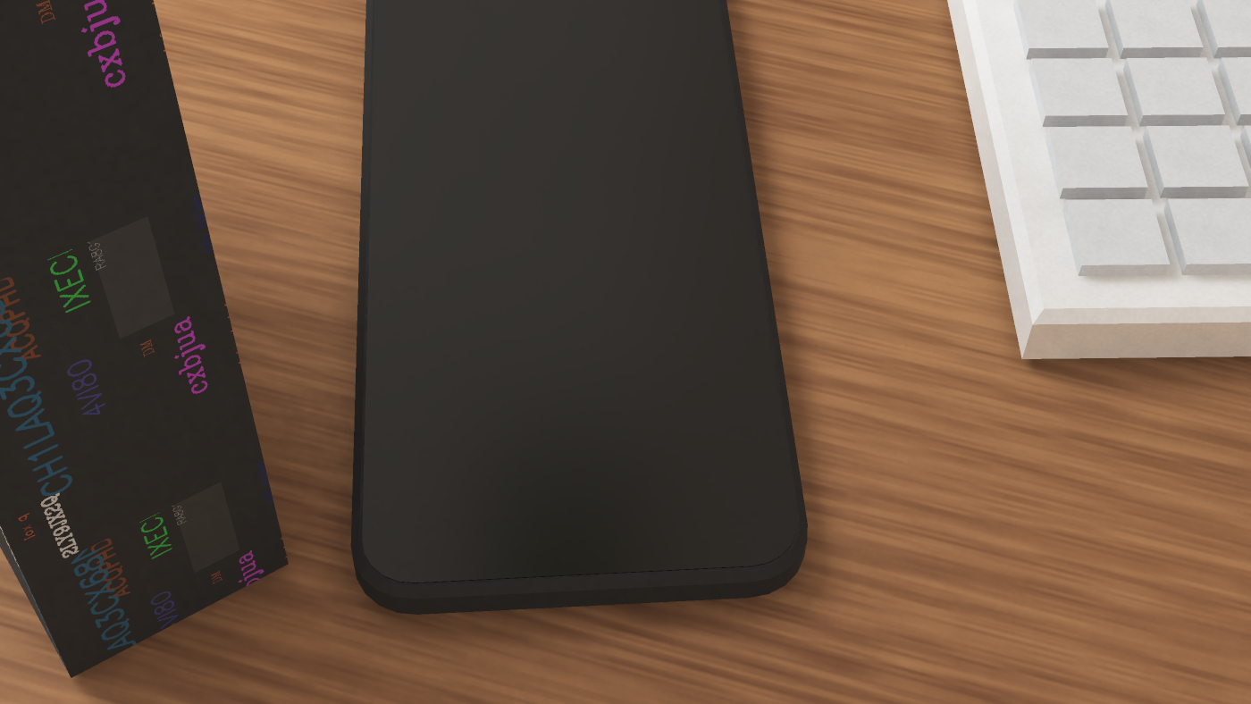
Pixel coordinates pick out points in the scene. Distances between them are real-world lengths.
<question>What distance is there between the spot at pixel x=497, y=620 and the spot at pixel x=549, y=101?</question>
<answer>11.4 cm.</answer>
<question>Distance of the spot at pixel x=426, y=21 from the lens?</question>
<answer>37.6 cm.</answer>
<question>For this image, determine the depth of the spot at pixel x=1054, y=5.</question>
<answer>37.0 cm.</answer>
<question>Work out how far the spot at pixel x=1054, y=5 is from the spot at pixel x=461, y=188.</question>
<answer>12.7 cm.</answer>
<question>Relative to the camera, is the spot at pixel x=461, y=188 farther off than the spot at pixel x=758, y=663? True or false?</question>
<answer>True.</answer>
<question>Measure the straight-line distance from the spot at pixel x=758, y=663 to the spot at pixel x=426, y=21.</question>
<answer>15.7 cm.</answer>
